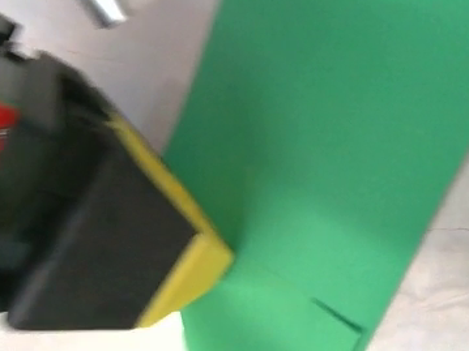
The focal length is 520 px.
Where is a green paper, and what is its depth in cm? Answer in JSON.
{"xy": [354, 67], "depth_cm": 15.6}
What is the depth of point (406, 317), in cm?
14.8
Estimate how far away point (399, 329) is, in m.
0.149
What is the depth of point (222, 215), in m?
0.179
